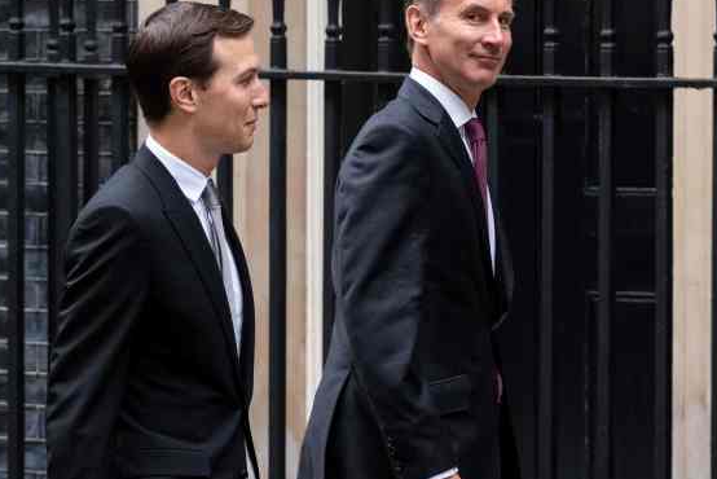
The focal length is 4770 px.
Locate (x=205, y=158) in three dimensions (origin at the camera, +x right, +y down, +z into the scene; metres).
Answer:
(-0.25, -0.13, 7.71)

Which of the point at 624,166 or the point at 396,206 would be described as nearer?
the point at 396,206

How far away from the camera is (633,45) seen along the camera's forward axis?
44.1 feet

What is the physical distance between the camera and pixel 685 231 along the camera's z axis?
12900 millimetres

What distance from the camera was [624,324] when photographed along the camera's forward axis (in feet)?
44.5

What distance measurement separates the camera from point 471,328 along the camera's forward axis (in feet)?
27.9

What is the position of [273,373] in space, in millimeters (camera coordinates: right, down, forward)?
(-192, 303, 10807)

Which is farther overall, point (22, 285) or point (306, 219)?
point (306, 219)

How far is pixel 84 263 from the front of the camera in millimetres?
7459

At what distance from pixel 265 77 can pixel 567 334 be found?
3262 mm

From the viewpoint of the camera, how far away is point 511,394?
13816 mm

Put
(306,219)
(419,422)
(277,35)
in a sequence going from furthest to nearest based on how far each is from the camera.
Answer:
(306,219)
(277,35)
(419,422)

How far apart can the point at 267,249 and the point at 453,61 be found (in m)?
4.76

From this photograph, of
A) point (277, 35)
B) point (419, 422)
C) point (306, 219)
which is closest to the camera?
point (419, 422)

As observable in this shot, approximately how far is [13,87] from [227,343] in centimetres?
344

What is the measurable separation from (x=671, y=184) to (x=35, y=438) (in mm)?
3523

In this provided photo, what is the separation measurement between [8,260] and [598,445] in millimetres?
1483

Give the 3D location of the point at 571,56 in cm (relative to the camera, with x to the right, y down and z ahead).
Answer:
(61, -52, 1358)

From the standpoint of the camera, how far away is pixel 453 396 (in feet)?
27.5

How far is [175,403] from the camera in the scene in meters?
7.57

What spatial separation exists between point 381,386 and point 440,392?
12 centimetres

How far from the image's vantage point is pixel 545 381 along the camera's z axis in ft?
34.4

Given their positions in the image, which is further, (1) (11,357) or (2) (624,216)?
(2) (624,216)
